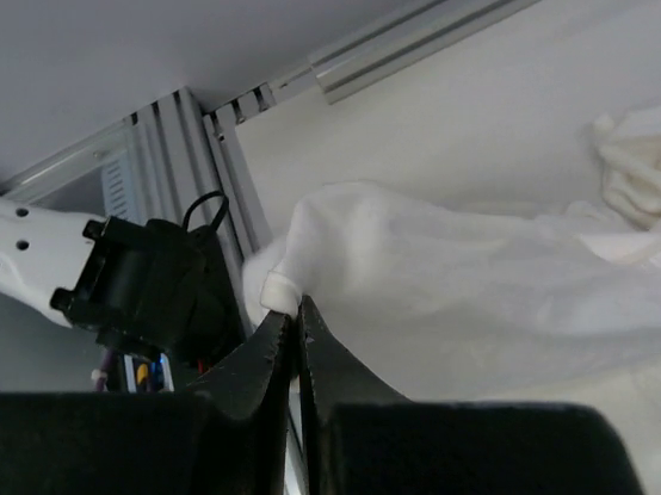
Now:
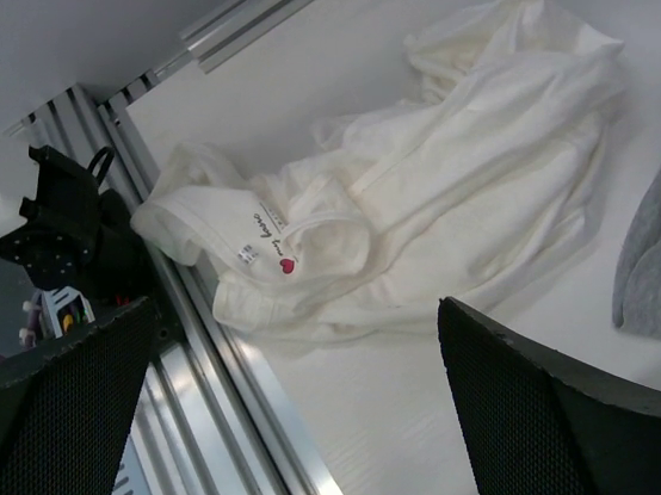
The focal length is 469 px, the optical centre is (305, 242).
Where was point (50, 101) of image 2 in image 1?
[155, 103]
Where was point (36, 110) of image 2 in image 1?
[139, 110]
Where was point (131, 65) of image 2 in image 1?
[245, 73]
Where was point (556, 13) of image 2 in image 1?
out of view
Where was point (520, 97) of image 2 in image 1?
out of view
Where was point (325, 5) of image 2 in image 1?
[484, 43]
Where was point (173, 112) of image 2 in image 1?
[286, 145]
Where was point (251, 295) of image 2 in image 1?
hidden
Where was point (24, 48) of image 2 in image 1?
[138, 48]
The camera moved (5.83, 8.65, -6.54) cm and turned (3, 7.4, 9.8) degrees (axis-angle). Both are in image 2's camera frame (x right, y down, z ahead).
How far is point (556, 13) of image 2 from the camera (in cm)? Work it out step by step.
In image 1: out of view, so can't triangulate
Depth ≈ 37.9 cm
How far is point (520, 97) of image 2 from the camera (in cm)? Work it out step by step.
In image 1: out of view, so can't triangulate
Depth ≈ 33.2 cm
